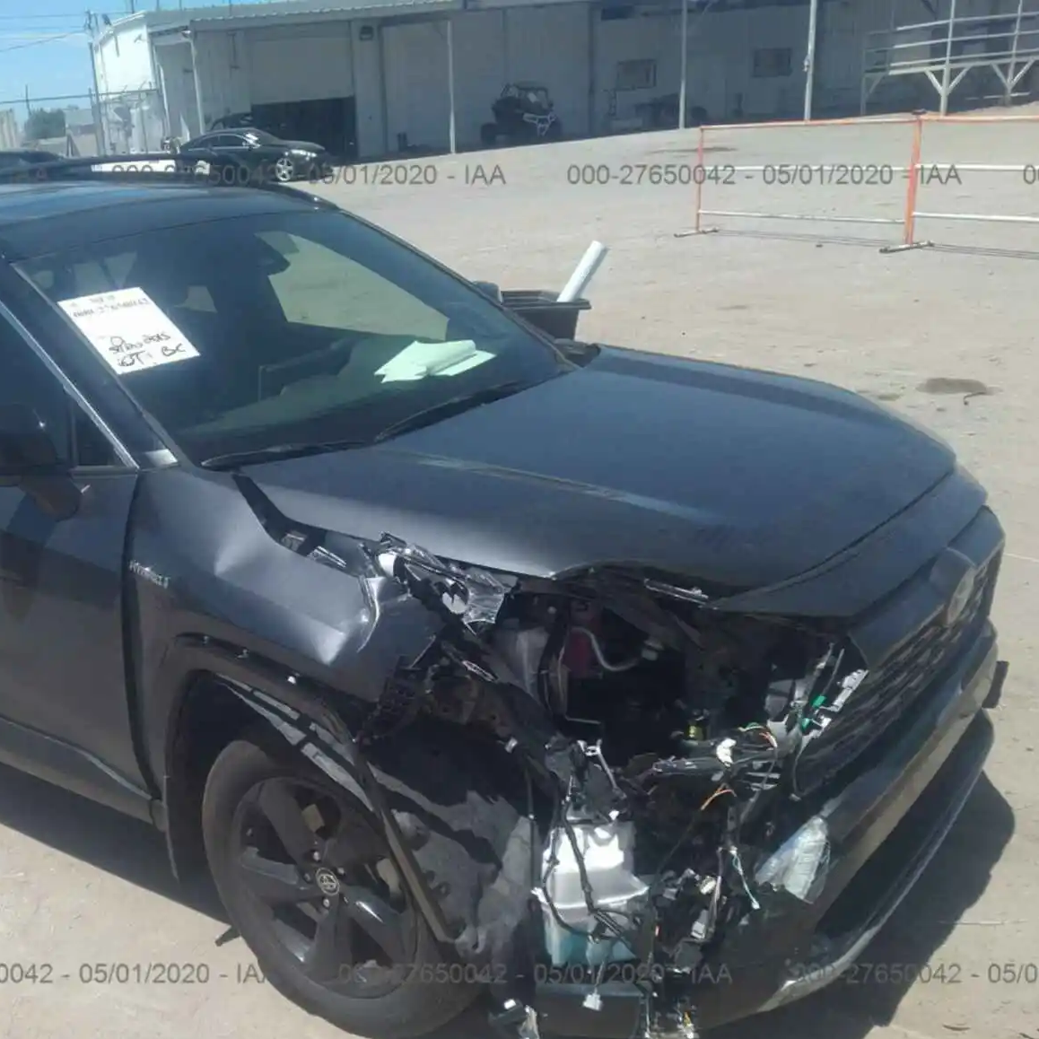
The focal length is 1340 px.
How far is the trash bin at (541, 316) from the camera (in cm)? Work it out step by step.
Edges: (502, 292), (588, 309)
Physical span ≈ 33.2 cm
Span in pixels = √((588 − 502)² + (309 − 292)²) = 88 px
Distance = focal length × physical span ÷ span in pixels = 1340 × 33.2 ÷ 88 = 505.5 cm
